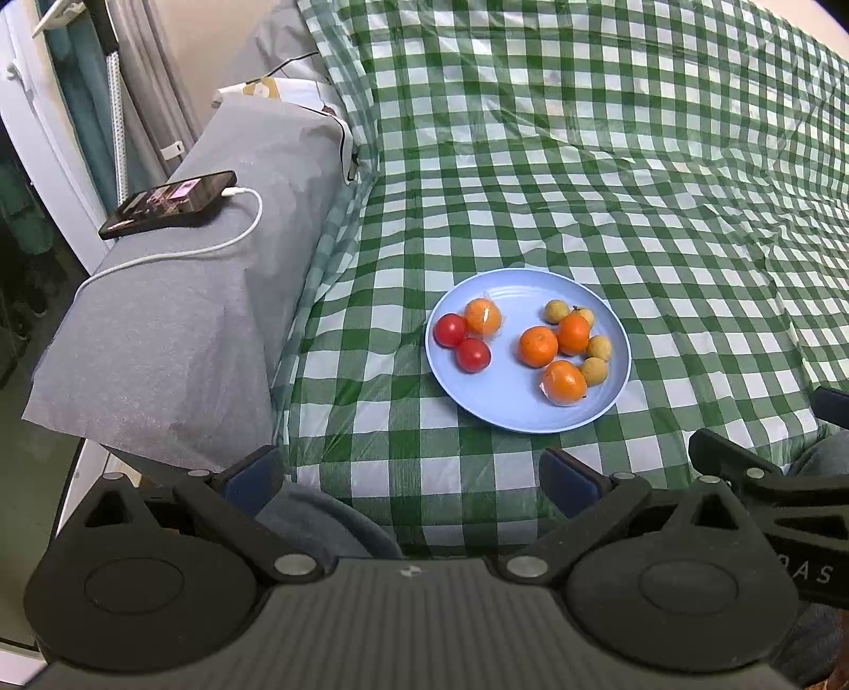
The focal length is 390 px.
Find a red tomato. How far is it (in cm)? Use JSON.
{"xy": [449, 331], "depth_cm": 35.8}
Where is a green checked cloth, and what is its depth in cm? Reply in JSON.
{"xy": [658, 154], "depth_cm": 55.7}
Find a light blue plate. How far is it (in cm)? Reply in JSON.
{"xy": [502, 394], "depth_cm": 33.9}
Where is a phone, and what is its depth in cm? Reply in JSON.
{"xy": [184, 202], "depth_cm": 29.8}
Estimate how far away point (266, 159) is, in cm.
38.6
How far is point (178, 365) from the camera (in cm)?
23.7
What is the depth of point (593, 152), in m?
0.56
